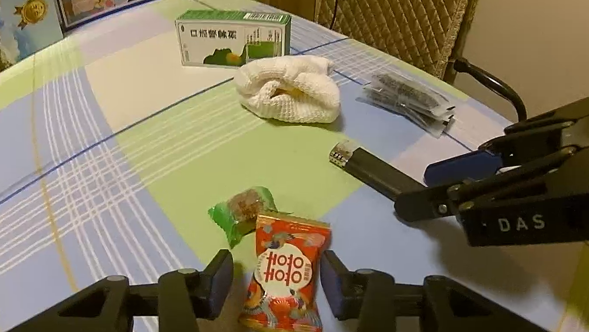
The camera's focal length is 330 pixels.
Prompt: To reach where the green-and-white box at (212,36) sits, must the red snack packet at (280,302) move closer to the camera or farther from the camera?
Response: farther

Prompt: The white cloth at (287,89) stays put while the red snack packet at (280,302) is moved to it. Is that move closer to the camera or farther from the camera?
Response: farther

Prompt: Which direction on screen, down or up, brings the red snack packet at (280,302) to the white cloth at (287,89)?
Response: up

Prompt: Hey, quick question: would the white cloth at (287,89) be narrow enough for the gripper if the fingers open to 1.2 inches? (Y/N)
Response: N

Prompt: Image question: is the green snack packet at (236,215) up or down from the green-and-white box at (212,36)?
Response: down

